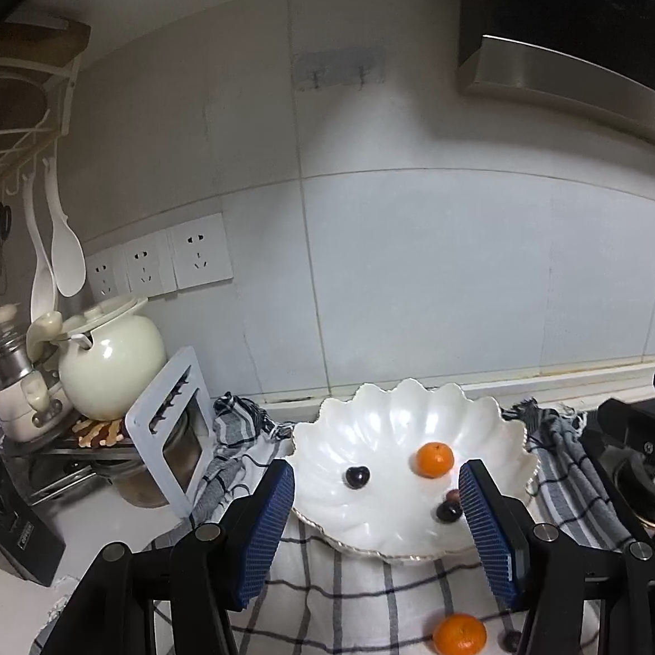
Distance of the tangerine at column 434, row 458 from the lens? Tell me briefly.
I'd estimate 15.6 inches.
Determine the physical width of the tangerine at column 434, row 458. Tell me briefly.
It's about 1.8 inches across.
Next, the distance between the tangerine at column 434, row 458 and the white scalloped bowl at column 378, row 430. Tell me briefly.
That's roughly 4.0 inches.
Please report the distance between the lens and the white scalloped bowl at column 378, row 430. Tell me briefly.
Roughly 18.6 inches from the viewpoint.
